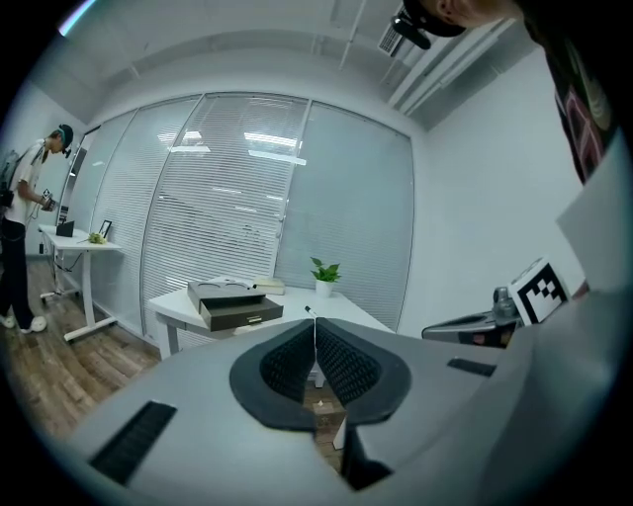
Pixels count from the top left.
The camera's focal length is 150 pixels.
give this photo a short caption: gripper's fisheye view of a white office
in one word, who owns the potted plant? unknown
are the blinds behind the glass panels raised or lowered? they're lowered
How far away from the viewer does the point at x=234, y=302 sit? 17.3 inches
